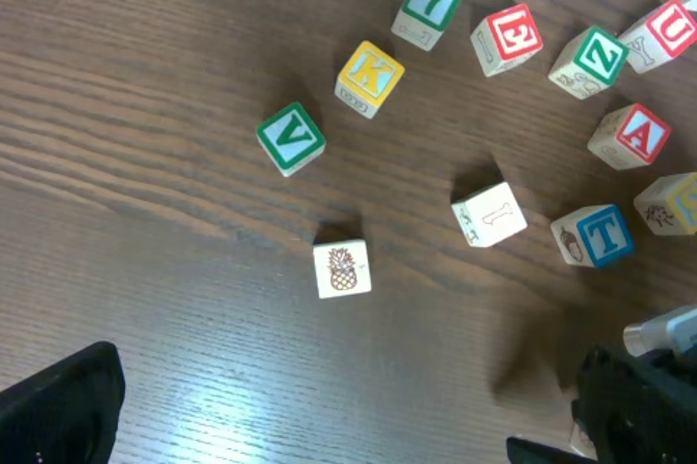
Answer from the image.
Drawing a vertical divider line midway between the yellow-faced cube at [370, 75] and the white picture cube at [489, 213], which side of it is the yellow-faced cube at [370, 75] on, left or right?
Left
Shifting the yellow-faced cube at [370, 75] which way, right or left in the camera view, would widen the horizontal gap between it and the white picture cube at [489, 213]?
Left
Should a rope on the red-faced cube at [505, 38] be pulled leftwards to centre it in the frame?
Yes
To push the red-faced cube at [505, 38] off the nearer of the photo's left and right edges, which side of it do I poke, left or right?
Left
